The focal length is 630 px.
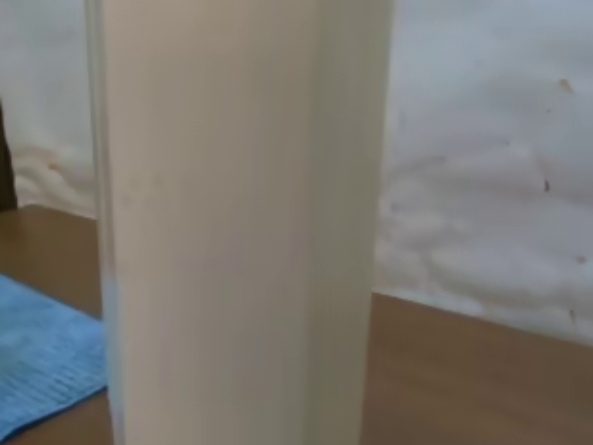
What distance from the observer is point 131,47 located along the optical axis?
50 mm

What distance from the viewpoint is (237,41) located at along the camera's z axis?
5.0cm

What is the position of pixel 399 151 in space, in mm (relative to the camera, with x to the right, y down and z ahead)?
(82, -57, 531)

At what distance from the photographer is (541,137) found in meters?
0.46

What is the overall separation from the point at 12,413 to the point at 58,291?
0.21 meters

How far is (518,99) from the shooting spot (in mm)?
468

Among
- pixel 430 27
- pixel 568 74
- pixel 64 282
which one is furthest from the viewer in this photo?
pixel 64 282

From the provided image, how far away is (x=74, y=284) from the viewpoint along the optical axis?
0.61m

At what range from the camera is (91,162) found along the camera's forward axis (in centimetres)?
79.3

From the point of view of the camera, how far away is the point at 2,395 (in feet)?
1.37

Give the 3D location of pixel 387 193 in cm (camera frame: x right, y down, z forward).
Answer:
(7.5, -2.4, 54.5)

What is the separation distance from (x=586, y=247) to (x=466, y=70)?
15.2cm

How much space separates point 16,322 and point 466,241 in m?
0.39

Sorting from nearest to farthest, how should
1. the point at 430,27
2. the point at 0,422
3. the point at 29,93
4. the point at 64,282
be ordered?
1. the point at 0,422
2. the point at 430,27
3. the point at 64,282
4. the point at 29,93

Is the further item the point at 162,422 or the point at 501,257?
the point at 501,257

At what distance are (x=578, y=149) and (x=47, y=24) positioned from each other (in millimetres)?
638

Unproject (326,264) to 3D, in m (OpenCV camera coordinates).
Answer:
(0.003, 0.004, 0.057)

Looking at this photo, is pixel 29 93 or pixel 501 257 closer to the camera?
pixel 501 257

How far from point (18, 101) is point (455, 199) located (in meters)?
0.65

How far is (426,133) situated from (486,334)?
0.530 feet

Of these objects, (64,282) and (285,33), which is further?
(64,282)

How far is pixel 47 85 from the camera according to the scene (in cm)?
81.6

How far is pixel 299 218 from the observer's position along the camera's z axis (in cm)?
5.4
